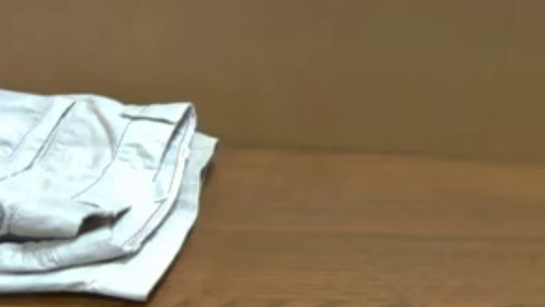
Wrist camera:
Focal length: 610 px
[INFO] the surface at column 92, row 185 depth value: 48.1 centimeters
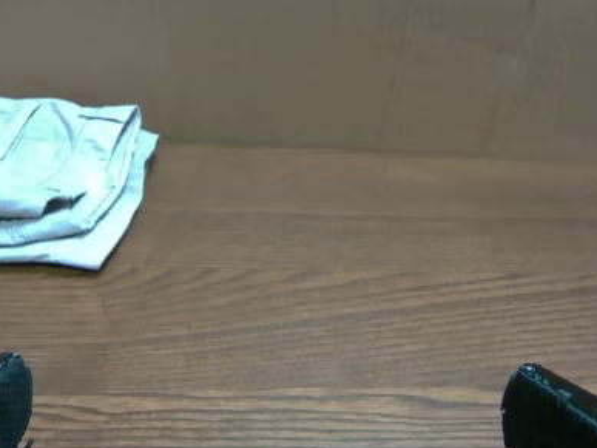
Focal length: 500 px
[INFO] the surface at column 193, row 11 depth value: 53.5 centimeters
